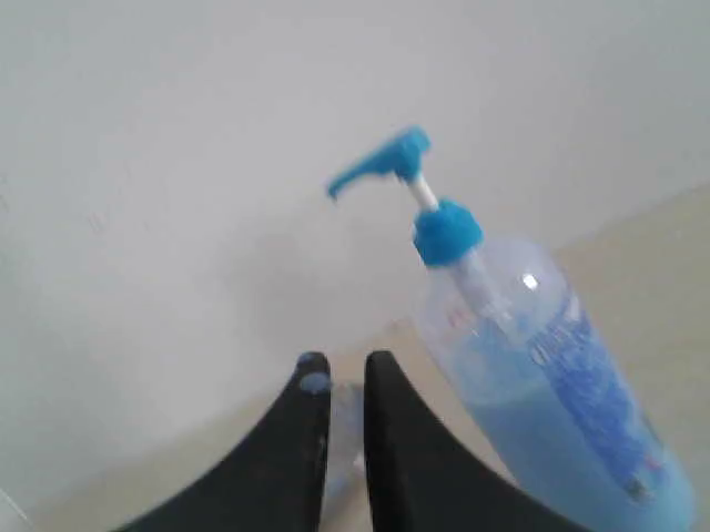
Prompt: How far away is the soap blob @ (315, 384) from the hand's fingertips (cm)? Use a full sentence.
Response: The soap blob @ (315, 384) is located 1.9 centimetres from the end effector's fingertips.

